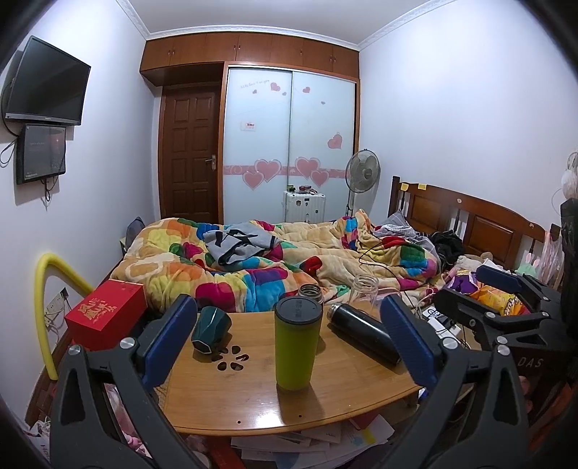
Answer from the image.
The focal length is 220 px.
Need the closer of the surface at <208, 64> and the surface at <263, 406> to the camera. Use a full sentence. Comparing the surface at <208, 64> with the surface at <263, 406>, the nearer to the camera is the surface at <263, 406>.
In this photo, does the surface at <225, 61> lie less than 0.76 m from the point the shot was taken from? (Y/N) N
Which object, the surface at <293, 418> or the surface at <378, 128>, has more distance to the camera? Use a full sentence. Between the surface at <378, 128> and the surface at <293, 418>, the one that lies farther from the camera is the surface at <378, 128>.
